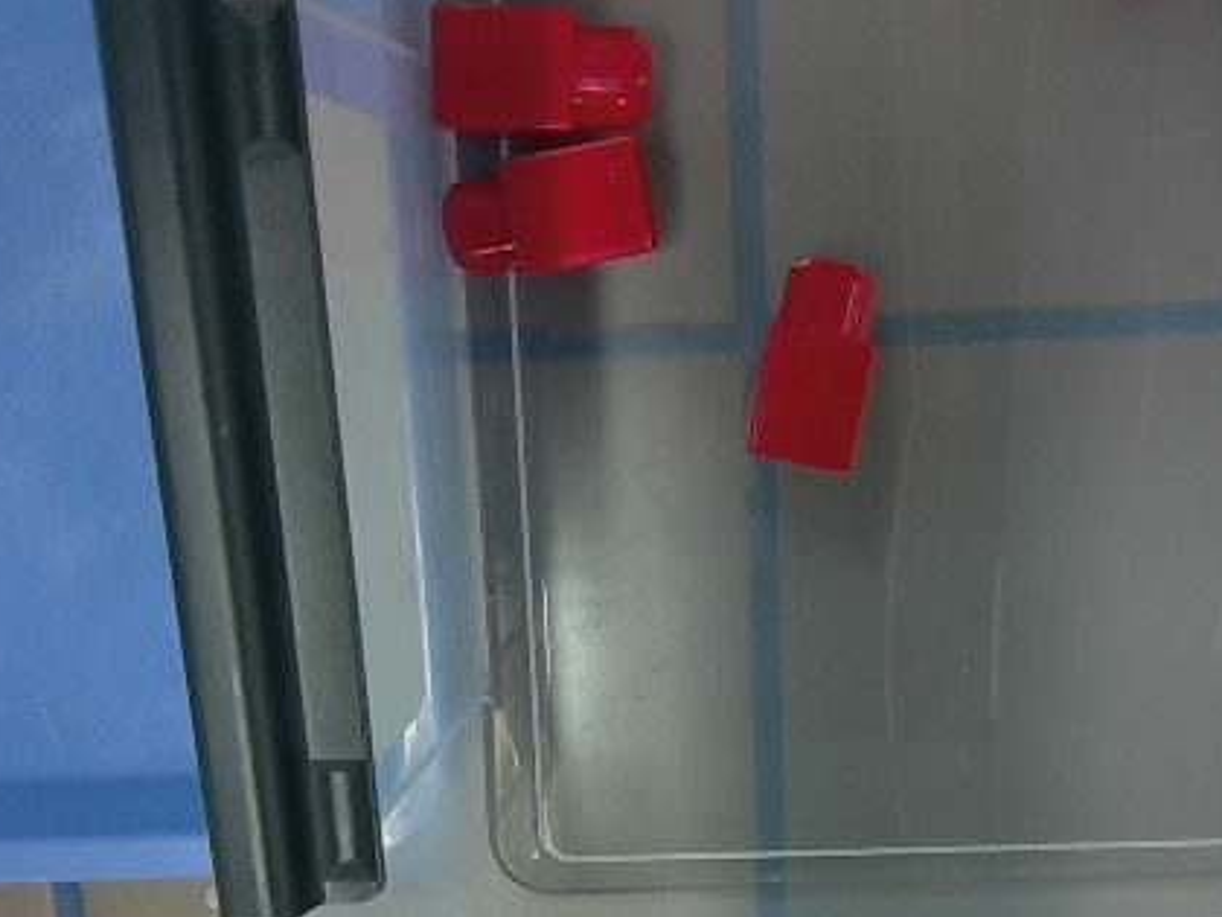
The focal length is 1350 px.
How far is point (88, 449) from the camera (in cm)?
41.4
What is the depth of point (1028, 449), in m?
0.421
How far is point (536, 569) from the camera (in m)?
0.428
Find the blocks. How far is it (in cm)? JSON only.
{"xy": [819, 356], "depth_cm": 37.4}
